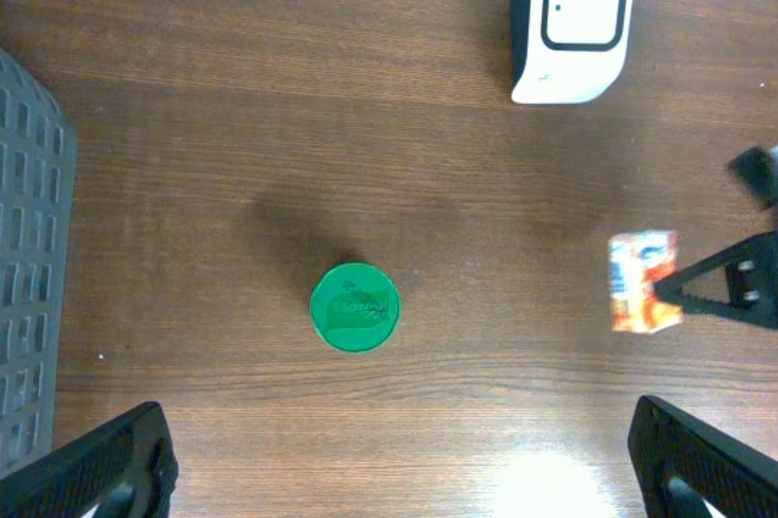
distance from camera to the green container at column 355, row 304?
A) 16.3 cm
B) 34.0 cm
B) 34.0 cm
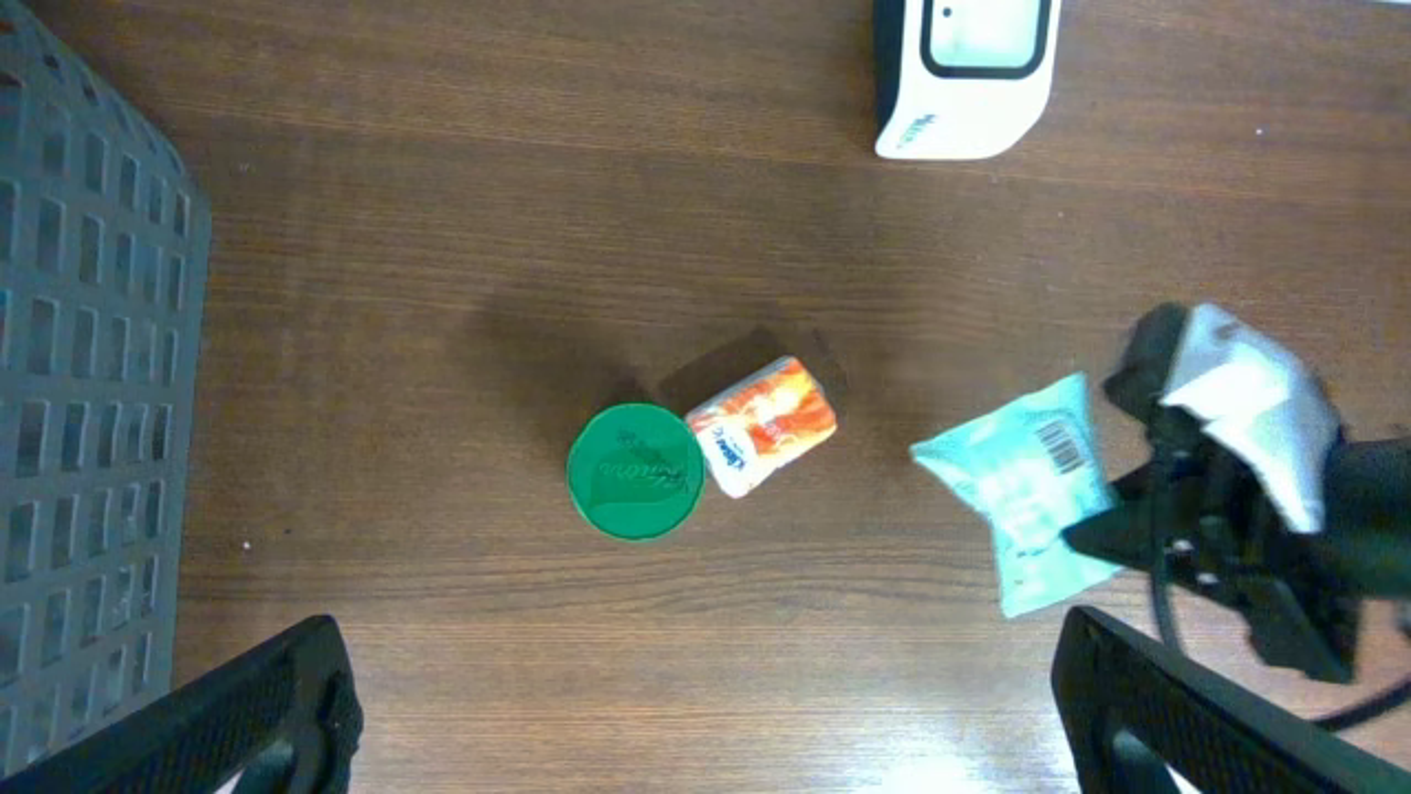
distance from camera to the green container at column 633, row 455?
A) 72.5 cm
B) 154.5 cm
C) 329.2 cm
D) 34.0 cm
D) 34.0 cm
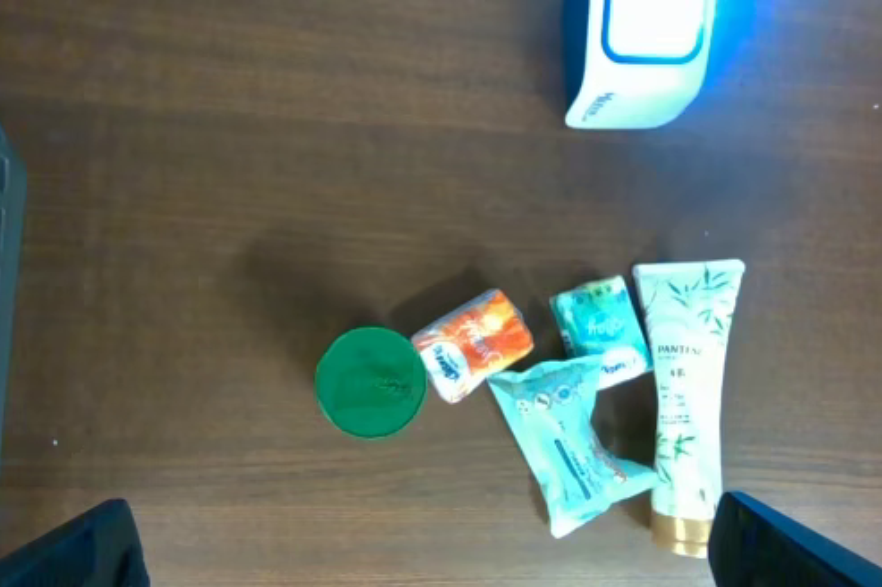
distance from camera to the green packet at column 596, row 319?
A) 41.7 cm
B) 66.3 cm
A) 41.7 cm
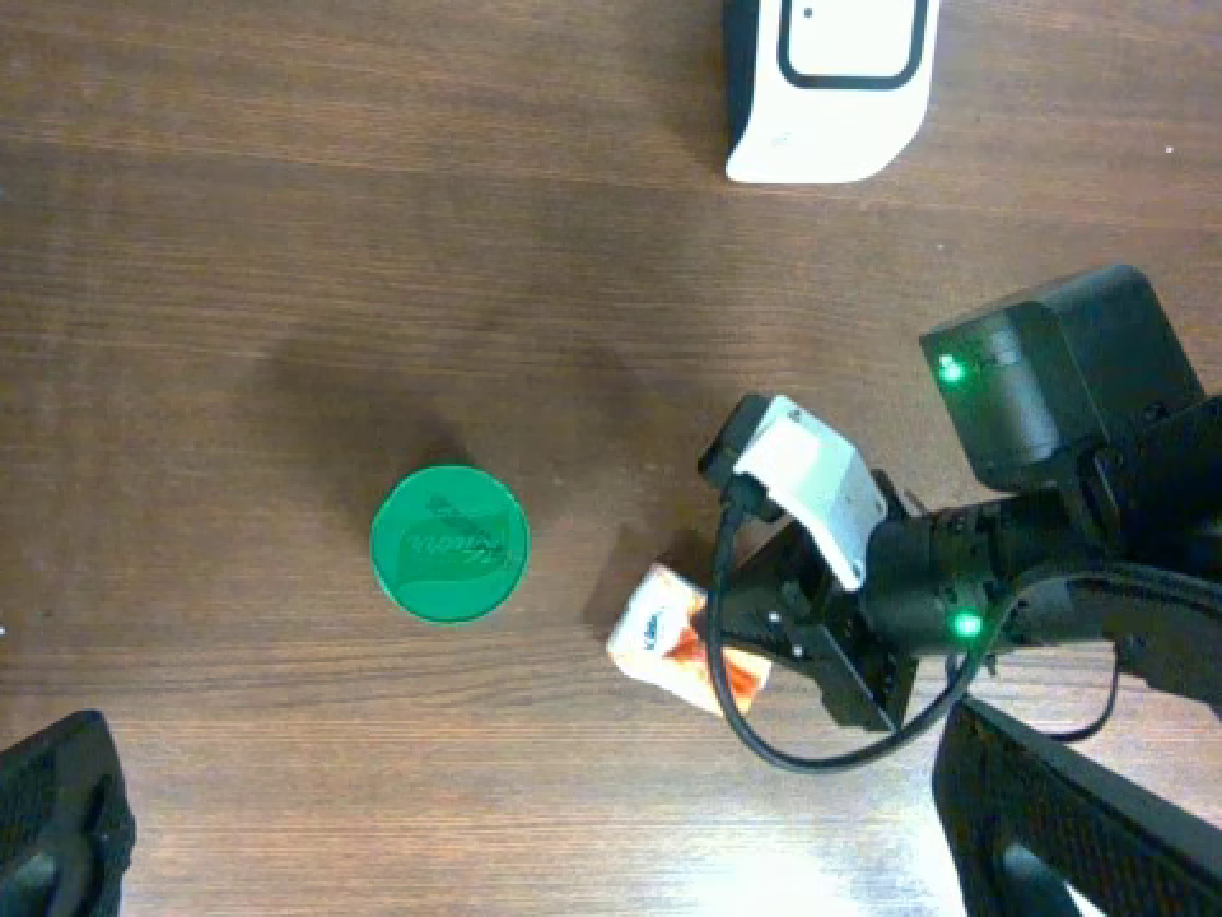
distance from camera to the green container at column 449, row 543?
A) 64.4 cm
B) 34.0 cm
B) 34.0 cm
